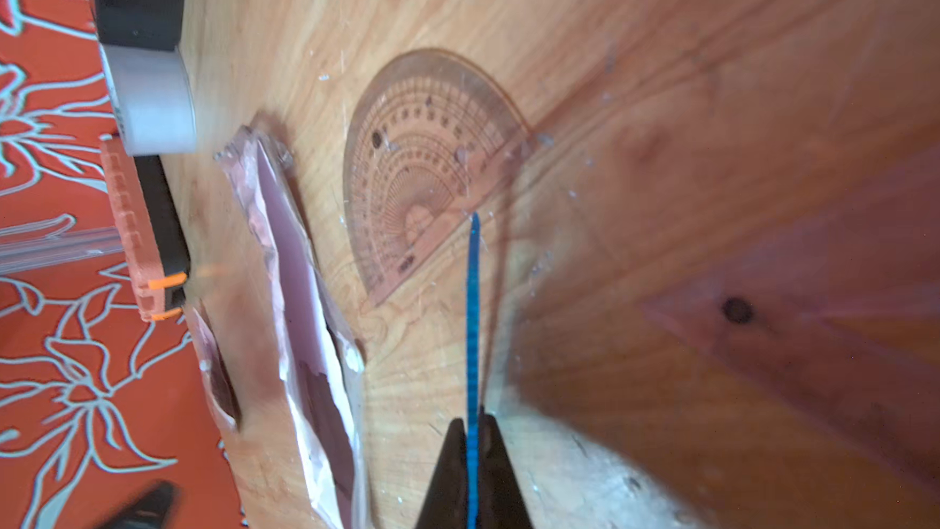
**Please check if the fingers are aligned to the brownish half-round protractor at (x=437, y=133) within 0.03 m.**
no

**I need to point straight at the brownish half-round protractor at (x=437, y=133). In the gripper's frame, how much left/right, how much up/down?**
0.5 in left, then 2.6 in up

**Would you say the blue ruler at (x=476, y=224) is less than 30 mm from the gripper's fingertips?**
no

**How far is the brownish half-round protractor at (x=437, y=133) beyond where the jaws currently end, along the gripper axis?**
1.6 in

